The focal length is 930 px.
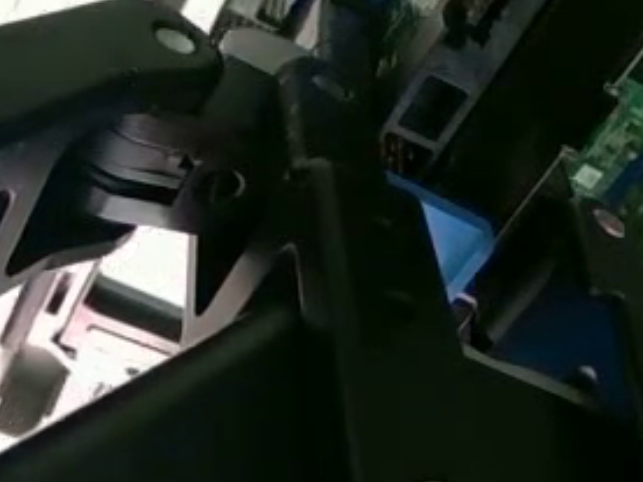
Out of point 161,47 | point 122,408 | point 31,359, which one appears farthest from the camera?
point 31,359

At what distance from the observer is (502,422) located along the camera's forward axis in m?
0.085

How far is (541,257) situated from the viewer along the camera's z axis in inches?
4.85

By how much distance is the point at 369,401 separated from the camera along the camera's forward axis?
0.072m

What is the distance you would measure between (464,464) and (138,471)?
2.4 cm

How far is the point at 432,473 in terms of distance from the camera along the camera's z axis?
69 mm

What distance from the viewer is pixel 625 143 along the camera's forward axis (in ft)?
1.644

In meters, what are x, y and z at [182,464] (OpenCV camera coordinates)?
(-0.010, 0.016, 0.069)

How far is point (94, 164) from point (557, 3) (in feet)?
0.192

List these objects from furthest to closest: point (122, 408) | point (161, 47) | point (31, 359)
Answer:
point (31, 359) > point (161, 47) > point (122, 408)

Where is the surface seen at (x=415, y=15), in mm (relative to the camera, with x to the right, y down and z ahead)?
(13, -32, 129)

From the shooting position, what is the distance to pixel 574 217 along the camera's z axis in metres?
0.121

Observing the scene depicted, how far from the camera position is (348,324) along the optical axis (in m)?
0.079

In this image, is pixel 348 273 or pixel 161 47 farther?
pixel 161 47

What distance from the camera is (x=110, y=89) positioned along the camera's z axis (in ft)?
0.315

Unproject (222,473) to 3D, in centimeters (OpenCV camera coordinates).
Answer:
(-0.7, 1.7, 7.0)

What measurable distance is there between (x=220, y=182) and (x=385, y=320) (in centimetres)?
3.9

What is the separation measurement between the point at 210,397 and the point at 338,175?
3.0 centimetres

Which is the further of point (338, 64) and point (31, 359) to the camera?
point (31, 359)

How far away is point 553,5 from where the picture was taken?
0.110 m

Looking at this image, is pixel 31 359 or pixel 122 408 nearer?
pixel 122 408

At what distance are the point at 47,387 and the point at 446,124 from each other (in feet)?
1.892
